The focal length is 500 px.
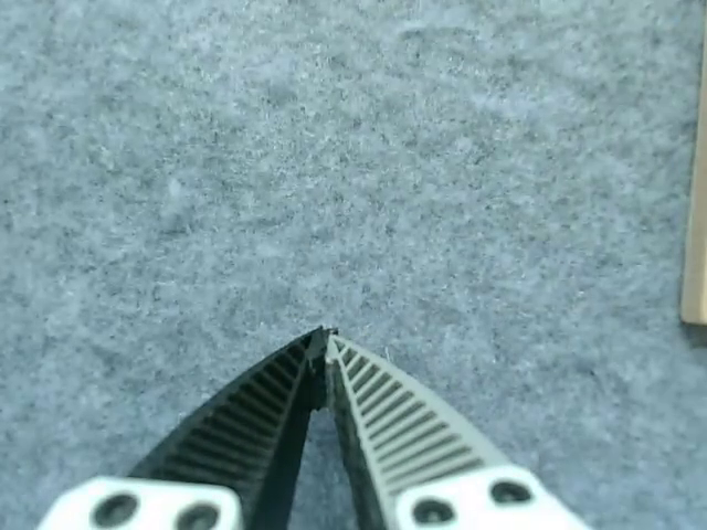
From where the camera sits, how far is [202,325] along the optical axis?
0.133m

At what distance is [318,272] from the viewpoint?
13.2 cm

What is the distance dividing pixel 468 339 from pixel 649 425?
0.049 meters

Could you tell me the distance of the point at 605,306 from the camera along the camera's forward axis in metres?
0.127

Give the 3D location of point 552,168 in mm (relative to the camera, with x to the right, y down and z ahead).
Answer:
(52, -25, 130)

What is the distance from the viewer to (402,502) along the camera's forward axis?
7.2 centimetres

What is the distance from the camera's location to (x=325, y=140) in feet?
0.442

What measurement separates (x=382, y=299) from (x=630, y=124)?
7.8cm

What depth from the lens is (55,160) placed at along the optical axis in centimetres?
13.9

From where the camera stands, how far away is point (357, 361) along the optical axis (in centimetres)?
11.3

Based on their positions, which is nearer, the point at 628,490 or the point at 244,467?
the point at 244,467

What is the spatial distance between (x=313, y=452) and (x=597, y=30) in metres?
0.133

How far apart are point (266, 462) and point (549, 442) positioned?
76 mm

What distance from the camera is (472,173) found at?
0.131m

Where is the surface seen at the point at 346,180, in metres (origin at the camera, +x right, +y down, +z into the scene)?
(-0.002, -0.023, 0.134)

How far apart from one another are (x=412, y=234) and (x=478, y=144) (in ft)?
0.097

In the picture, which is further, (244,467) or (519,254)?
(519,254)

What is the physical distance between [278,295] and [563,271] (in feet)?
0.243

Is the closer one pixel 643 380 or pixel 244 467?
pixel 244 467

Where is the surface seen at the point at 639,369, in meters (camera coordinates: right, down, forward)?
(0.071, 0.026, 0.125)

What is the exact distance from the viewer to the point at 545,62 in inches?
5.19
